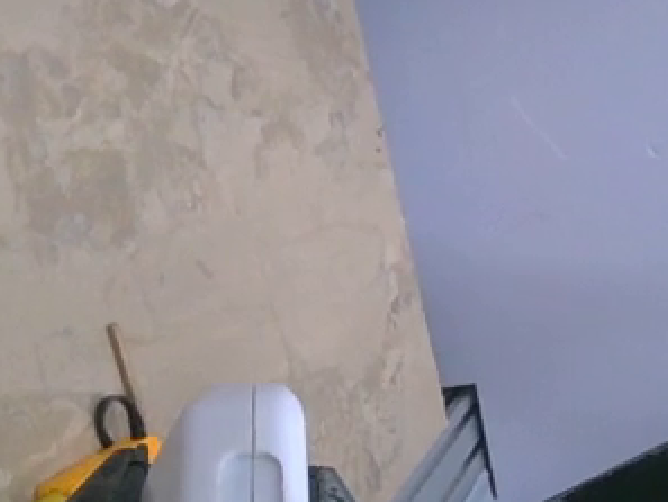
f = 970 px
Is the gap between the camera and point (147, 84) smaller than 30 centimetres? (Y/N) N
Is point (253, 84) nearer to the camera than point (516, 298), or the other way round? point (253, 84)
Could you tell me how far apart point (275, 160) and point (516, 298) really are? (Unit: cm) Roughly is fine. around 29 centimetres
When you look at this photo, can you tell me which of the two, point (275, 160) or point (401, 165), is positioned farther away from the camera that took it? point (401, 165)
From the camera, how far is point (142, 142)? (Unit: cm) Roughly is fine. around 43 centimetres
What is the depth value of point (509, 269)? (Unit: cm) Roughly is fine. around 75 centimetres
